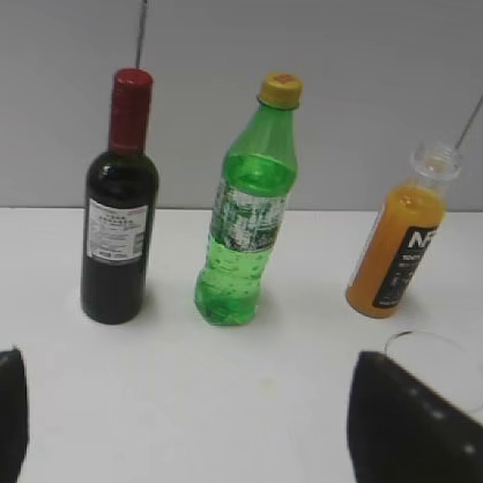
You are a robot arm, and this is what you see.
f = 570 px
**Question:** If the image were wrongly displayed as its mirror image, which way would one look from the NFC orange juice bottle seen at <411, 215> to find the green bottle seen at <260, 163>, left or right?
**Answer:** right

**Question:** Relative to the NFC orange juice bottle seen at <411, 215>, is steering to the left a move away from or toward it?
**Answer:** away from

